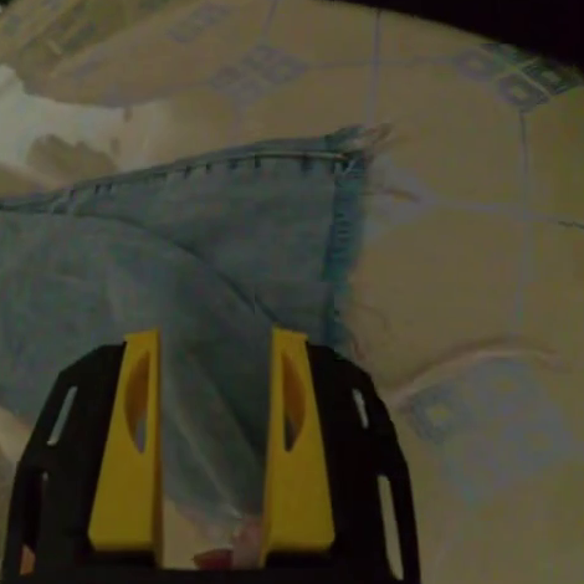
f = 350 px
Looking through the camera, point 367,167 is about 11.7 inches away.
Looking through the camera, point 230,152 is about 13.7 inches away.
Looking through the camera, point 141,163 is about 15.8 inches away.
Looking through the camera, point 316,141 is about 12.5 inches away.
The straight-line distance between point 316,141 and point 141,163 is 8.8 inches.
